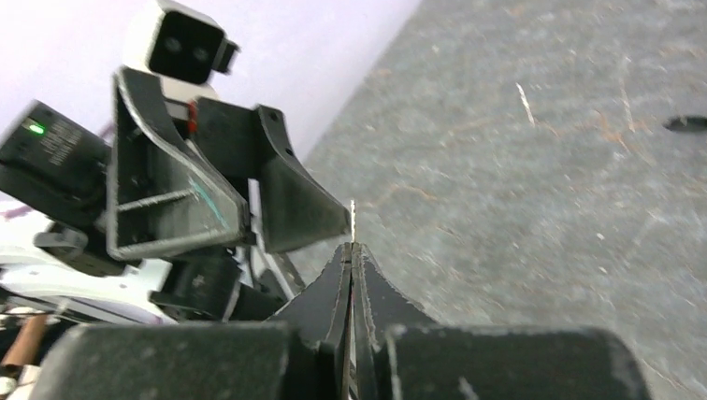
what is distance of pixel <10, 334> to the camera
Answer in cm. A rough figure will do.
roughly 116 cm

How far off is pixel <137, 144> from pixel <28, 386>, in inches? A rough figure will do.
roughly 52 in

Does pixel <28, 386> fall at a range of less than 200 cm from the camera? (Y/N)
Y

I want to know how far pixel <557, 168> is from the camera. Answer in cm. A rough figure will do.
roughly 34 cm

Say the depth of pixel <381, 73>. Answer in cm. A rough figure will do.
roughly 68 cm

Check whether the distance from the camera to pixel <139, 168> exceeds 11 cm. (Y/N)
Y

